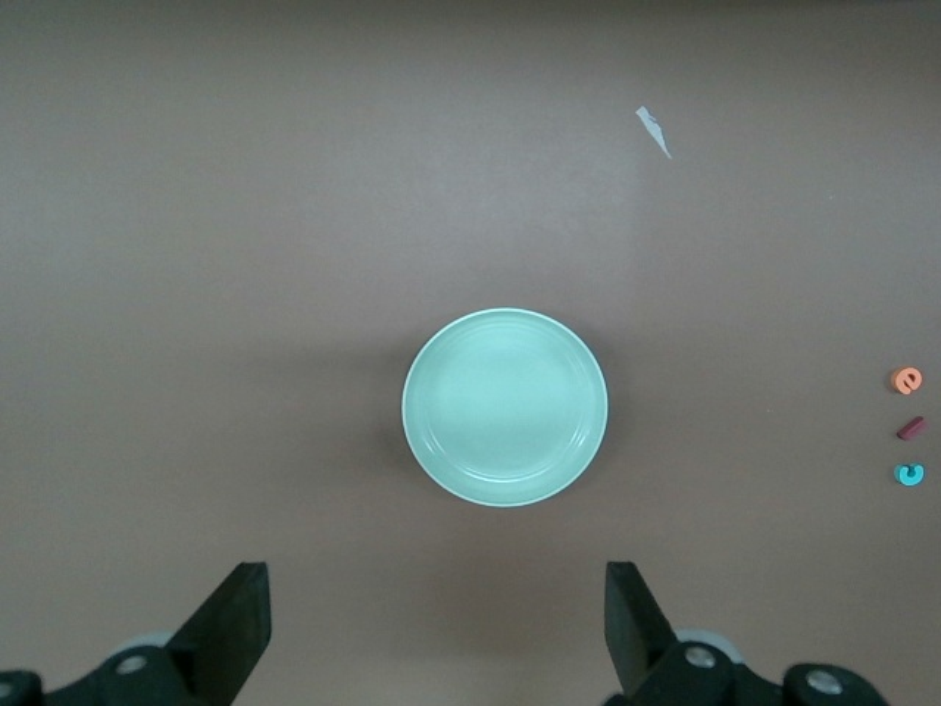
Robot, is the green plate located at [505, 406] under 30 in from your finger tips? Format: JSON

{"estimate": true}

